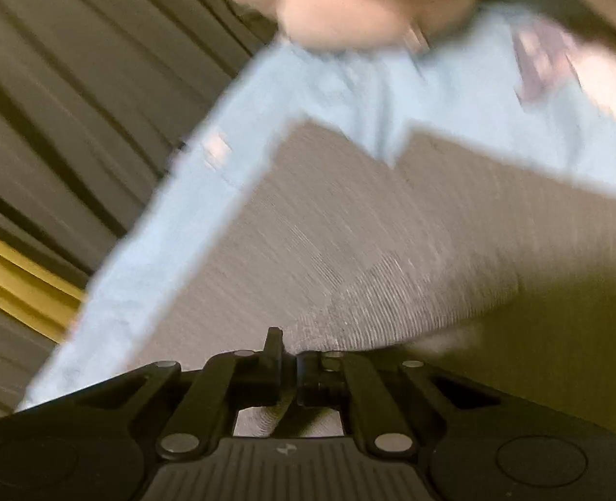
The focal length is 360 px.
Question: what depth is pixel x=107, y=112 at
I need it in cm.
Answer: About 95.1 centimetres.

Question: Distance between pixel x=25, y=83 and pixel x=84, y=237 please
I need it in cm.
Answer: Best guess: 53.3 centimetres.

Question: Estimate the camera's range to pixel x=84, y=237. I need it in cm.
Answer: Close to 101.7 centimetres.

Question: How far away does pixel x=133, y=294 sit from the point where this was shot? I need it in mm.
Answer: I'd say 379 millimetres.

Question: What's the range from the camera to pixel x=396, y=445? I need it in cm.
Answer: About 5.7 centimetres.

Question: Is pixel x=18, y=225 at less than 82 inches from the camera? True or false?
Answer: True

